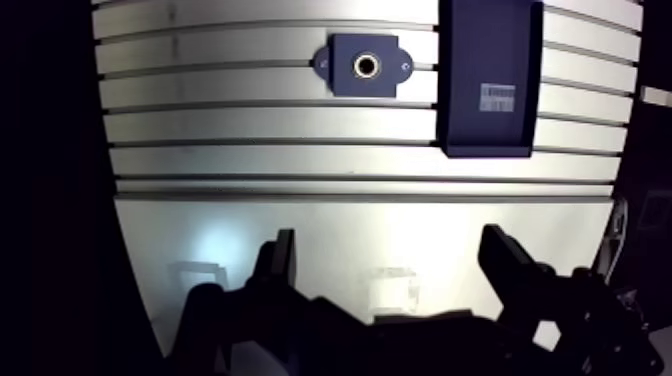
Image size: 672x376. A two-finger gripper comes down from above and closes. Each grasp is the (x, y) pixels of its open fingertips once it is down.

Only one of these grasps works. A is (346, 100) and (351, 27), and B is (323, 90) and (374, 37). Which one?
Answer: A

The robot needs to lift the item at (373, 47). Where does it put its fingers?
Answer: [[356, 100], [357, 27]]

